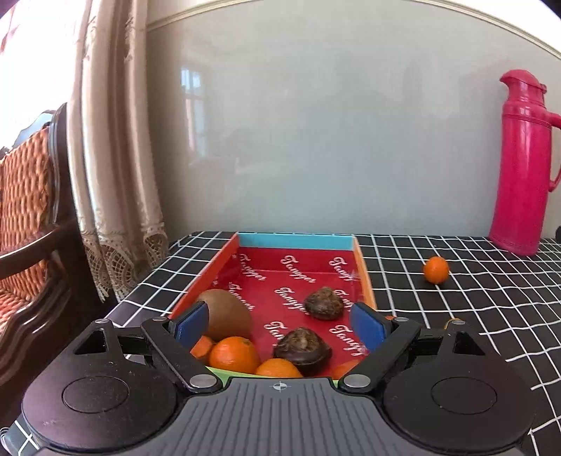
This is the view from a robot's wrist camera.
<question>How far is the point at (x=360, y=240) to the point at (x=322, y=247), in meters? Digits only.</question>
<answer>0.153</answer>
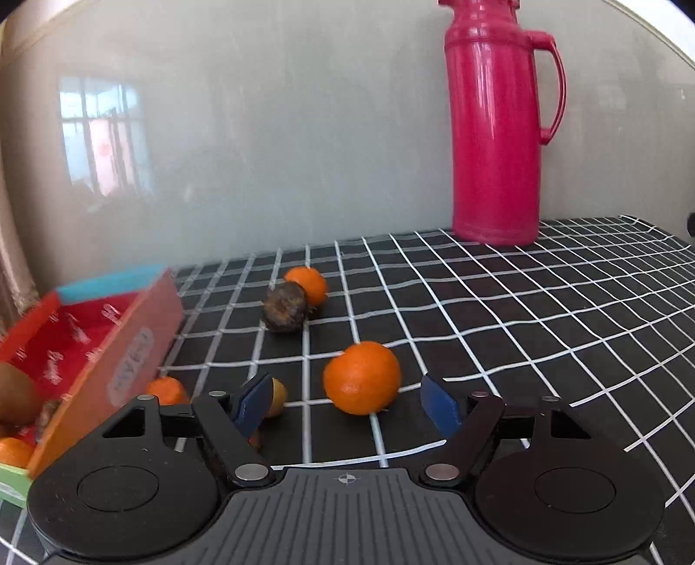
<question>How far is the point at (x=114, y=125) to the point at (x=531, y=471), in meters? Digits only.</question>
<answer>0.585</answer>
